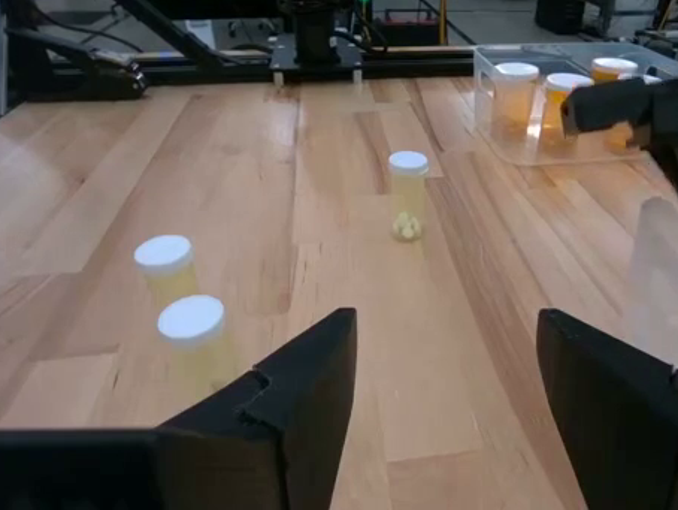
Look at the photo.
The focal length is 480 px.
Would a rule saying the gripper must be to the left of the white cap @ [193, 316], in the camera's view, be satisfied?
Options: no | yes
no

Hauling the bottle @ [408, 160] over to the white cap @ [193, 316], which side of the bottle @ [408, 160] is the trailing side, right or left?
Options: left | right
right

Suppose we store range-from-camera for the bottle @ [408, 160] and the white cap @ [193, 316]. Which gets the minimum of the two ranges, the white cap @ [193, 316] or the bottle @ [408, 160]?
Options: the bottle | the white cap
the white cap

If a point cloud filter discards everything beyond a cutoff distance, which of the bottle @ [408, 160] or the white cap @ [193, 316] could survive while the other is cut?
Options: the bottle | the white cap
the white cap

